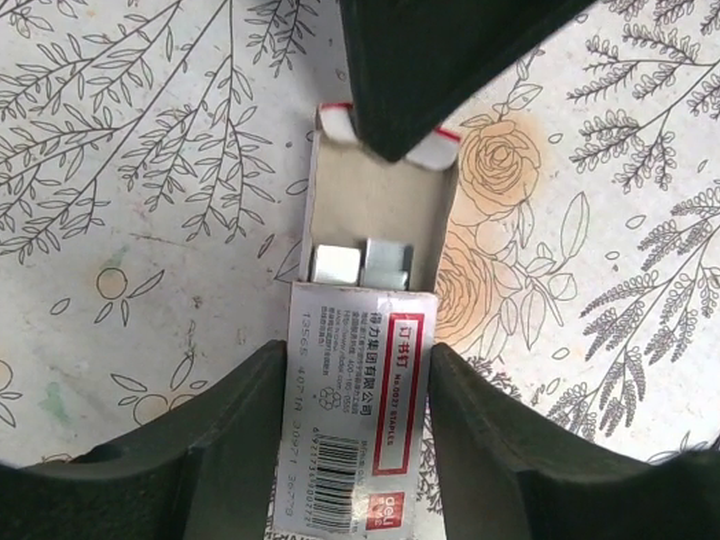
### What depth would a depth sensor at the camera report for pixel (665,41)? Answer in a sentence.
I'd estimate 166 millimeters.

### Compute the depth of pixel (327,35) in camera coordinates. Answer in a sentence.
It's roughly 152 millimeters from the lens.

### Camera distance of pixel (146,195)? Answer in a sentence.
The camera is 146 millimeters from pixel (146,195).

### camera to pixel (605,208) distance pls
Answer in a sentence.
I'd say 164 millimeters.

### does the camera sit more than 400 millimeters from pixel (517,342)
No

